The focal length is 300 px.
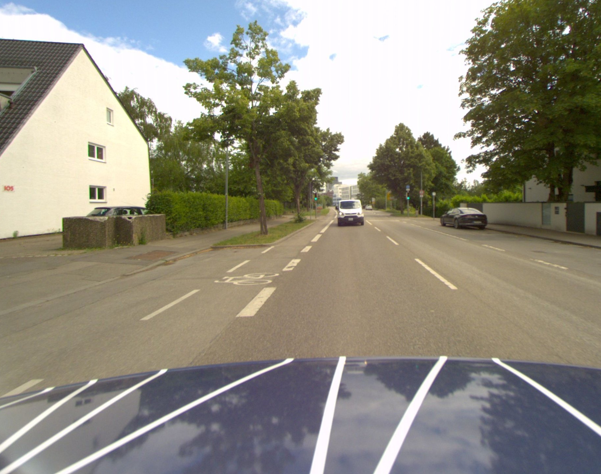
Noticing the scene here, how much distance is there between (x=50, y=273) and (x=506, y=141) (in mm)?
22355

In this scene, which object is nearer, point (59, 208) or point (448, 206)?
point (59, 208)

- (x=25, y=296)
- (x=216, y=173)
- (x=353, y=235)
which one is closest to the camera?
(x=25, y=296)

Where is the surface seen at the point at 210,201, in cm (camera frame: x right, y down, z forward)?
(-504, -210, 1812)

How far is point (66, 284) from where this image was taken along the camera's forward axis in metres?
7.74

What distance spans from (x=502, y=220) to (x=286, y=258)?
18.7 meters

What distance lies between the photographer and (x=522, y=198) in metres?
28.0

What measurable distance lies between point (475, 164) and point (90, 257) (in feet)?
64.0

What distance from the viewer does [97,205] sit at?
21576 millimetres

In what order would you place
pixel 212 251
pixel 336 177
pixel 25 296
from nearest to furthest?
pixel 25 296
pixel 212 251
pixel 336 177

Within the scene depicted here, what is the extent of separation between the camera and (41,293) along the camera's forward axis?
7068mm

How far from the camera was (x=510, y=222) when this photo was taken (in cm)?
1924

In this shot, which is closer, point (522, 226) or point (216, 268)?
point (216, 268)

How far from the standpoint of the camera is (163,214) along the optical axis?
45.0 feet

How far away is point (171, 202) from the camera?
14.1 m

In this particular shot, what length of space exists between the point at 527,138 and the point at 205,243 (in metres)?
16.6

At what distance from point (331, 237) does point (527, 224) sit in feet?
42.7

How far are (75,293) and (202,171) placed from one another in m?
30.9

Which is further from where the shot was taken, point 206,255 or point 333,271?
point 206,255

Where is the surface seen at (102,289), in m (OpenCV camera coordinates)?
(-4.28, 1.12, 7.48)

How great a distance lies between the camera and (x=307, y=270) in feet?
26.0

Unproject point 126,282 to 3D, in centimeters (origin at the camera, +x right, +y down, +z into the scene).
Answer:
(-415, 105, 815)

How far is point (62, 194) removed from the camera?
1872cm
